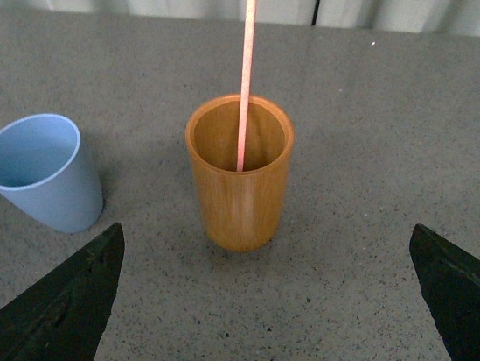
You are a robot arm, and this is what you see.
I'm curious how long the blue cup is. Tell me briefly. I'd say 11.1 cm.
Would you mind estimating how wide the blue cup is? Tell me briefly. Looks like 7.6 cm.
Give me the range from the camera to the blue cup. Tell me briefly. I'd estimate 31.9 cm.
